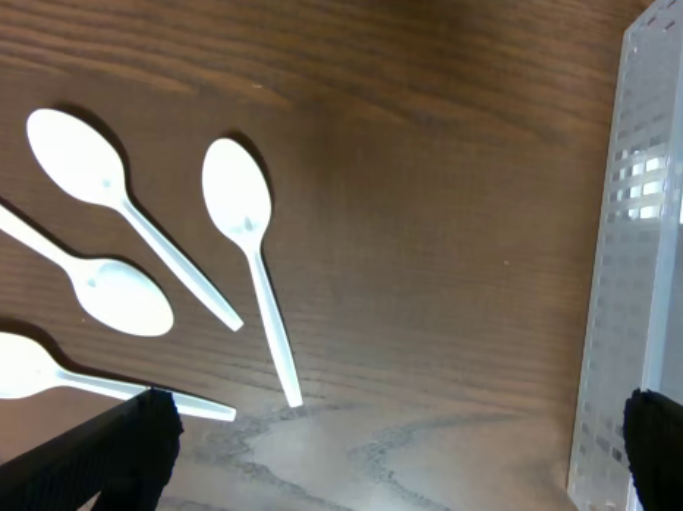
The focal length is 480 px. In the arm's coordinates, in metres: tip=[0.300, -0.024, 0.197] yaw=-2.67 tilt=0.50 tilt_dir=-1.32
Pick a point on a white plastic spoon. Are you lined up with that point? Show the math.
White plastic spoon: at (78, 158)
Where the gripper would land: (354, 312)
Error right in the image: about -0.166 m
Error up in the image: about 0.091 m
Image right, in the arm's axes = (cos(yaw), sin(yaw)) = (cos(-2.67), sin(-2.67)) = (-0.891, -0.454)
Image up, in the arm's axes = (-sin(yaw), cos(yaw)) = (0.454, -0.891)
Move = error right * image right + error up * image up = -0.166 * (-0.891, -0.454) + 0.091 * (0.454, -0.891) = (0.189, -0.006) m
New position = tip + move = (0.300, -0.024) + (0.189, -0.006) = (0.489, -0.030) m
Length of the move = sqrt(0.189^2 + (-0.006)^2) = 0.189 m
Lined up (within 0.02 m)? 0.189 >= 0.02, so no
